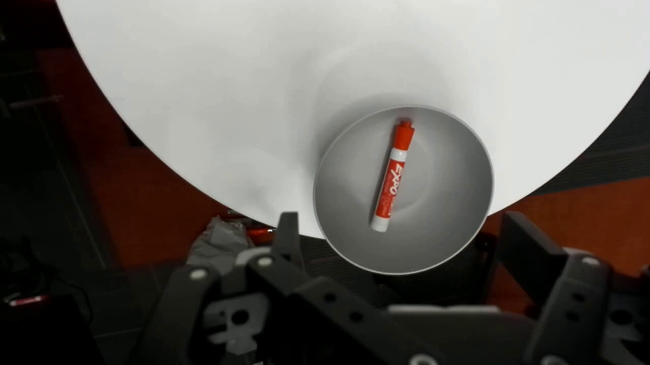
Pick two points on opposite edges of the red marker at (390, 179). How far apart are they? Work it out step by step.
Real span ≈ 12.2 cm
Opposite edges: (377, 230), (407, 121)
Apparent span = √((407 − 377)² + (230 − 121)²) = 113 px
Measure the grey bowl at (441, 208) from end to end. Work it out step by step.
Real span ≈ 17.1 cm
Opposite edges: (317, 219), (490, 161)
Apparent span = √((490 − 317)² + (219 − 161)²) = 182 px
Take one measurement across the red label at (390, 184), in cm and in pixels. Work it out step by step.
Real span ≈ 6.3 cm
Opposite edges: (381, 217), (397, 161)
Apparent span = √((397 − 381)² + (217 − 161)²) = 58 px
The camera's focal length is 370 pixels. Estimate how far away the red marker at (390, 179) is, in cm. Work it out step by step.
Distance from the camera = focal length × real span / apparent span = 370 × 12.2 / 113 = 39.9 cm
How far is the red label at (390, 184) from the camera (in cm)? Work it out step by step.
Distance from the camera = focal length × real span / apparent span = 370 × 6.3 / 58 = 40.2 cm
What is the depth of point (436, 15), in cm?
36.3
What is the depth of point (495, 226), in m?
1.303
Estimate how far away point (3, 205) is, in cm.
109.5
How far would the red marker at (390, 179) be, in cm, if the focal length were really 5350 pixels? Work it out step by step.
Distance from the camera = focal length × real span / apparent span = 5350 × 12.2 / 113 = 577.6 cm
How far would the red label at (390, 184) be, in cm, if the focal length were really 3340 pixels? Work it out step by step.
Distance from the camera = focal length × real span / apparent span = 3340 × 6.3 / 58 = 362.8 cm
